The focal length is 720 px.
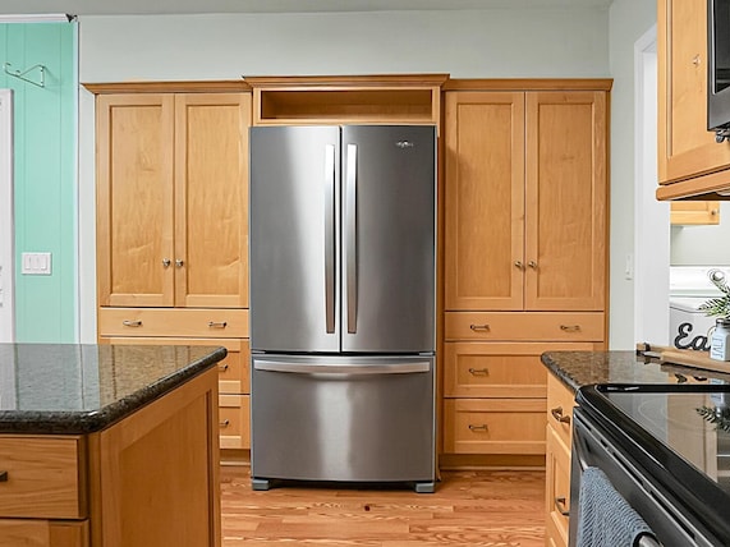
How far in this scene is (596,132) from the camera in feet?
12.1

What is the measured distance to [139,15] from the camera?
3.97 m

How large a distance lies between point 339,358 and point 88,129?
1.94 m

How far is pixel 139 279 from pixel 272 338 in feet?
2.83

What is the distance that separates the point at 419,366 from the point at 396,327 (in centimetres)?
21

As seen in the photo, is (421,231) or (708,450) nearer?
(708,450)

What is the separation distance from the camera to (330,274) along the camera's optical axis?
3386 millimetres

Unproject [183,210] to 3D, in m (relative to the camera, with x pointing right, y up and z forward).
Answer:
(-0.95, 0.33, 3.78)

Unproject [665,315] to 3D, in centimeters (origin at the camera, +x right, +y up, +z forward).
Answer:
(136, -19, 326)

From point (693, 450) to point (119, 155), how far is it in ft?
11.1

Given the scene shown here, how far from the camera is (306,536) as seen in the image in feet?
9.79

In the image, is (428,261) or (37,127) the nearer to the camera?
(428,261)

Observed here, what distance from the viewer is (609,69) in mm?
3776

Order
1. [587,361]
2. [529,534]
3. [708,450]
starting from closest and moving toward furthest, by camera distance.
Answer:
[708,450]
[587,361]
[529,534]

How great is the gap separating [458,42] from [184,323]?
6.86ft

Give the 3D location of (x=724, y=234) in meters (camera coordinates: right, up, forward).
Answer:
(2.56, 0.28, 5.13)

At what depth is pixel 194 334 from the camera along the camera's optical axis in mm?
3772

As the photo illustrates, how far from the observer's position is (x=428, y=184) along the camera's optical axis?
3419mm

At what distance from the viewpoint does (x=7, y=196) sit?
4.05 meters

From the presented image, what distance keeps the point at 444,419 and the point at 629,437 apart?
2.64m

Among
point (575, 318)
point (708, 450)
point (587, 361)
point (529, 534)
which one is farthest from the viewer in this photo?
point (575, 318)

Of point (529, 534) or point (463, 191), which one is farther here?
point (463, 191)

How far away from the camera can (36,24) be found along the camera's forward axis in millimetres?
4000
